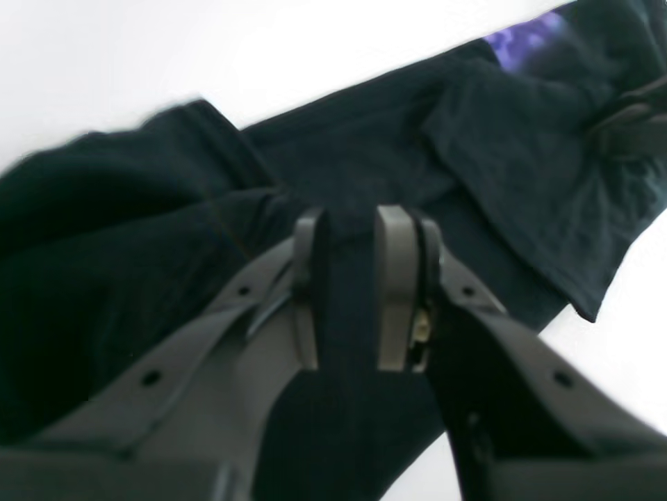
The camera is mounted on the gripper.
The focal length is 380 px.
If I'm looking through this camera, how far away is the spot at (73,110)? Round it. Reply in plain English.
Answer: It's 19 centimeters away.
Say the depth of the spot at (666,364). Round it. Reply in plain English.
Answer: 27 centimeters from the camera.
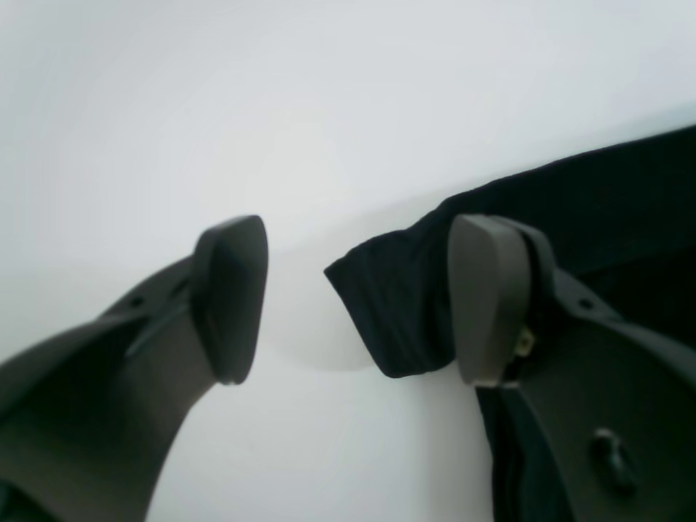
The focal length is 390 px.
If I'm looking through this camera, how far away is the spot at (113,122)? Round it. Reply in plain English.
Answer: It's 22 centimeters away.
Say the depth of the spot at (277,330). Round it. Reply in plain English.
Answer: 22 centimeters from the camera.
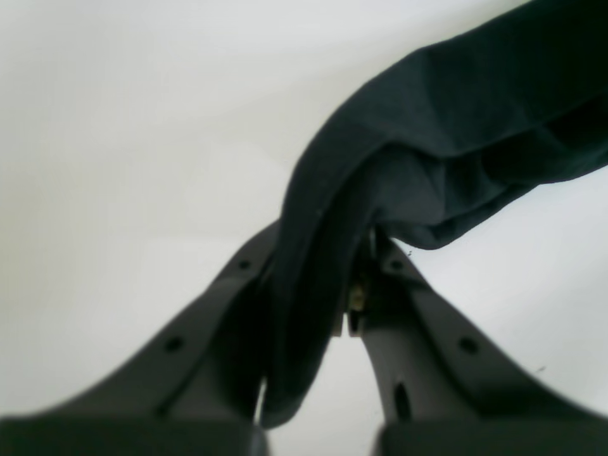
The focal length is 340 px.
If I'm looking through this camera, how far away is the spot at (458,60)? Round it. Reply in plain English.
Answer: It's 17 centimeters away.
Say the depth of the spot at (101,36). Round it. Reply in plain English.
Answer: 17 centimeters from the camera.
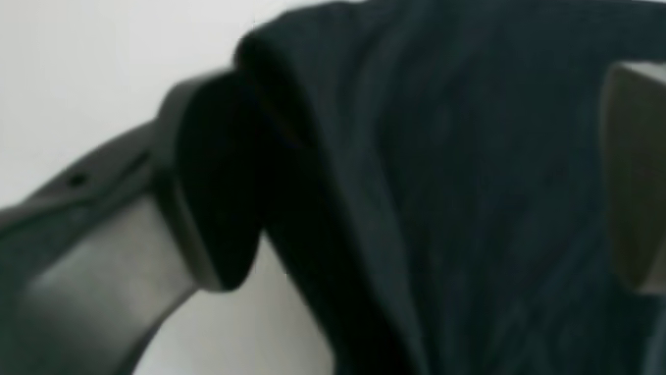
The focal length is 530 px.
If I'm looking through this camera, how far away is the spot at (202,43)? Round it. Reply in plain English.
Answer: It's 16 centimeters away.
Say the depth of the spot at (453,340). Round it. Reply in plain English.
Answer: 16 centimeters from the camera.
